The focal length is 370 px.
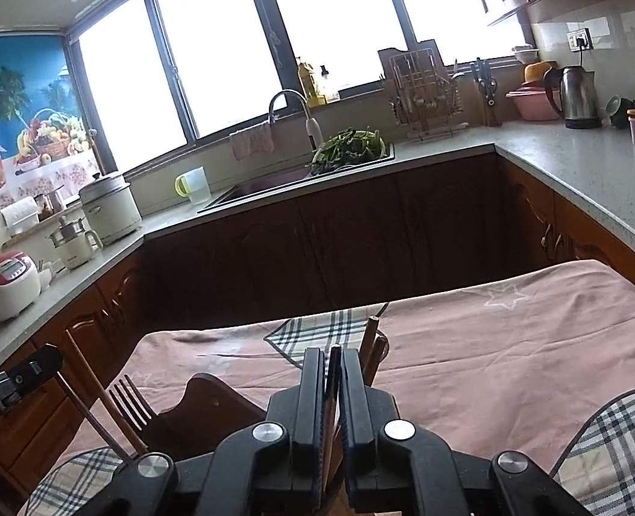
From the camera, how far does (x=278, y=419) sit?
0.084m

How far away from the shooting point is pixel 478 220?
1.206 metres

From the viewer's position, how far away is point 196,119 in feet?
6.674

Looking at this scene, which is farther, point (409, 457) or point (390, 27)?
point (390, 27)

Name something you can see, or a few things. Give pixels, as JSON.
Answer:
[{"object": "slim stick", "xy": [330, 416]}]

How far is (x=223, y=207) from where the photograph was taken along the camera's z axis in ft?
4.564

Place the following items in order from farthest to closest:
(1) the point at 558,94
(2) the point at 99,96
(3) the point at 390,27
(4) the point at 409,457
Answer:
(2) the point at 99,96
(3) the point at 390,27
(1) the point at 558,94
(4) the point at 409,457

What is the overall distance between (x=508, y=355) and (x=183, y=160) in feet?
6.438

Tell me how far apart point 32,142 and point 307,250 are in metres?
1.714

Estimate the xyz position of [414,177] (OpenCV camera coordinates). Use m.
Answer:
(0.325, -0.270, 1.200)

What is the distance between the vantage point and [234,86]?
191.7cm

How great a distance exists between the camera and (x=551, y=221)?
2.468ft

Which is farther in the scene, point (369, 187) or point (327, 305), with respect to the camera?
point (327, 305)

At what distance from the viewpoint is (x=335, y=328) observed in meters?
0.523

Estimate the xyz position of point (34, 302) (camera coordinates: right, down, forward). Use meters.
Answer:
(-1.066, 0.163, 1.094)

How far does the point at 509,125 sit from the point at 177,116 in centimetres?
180.7

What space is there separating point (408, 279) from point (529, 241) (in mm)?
511

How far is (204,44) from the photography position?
1835 mm
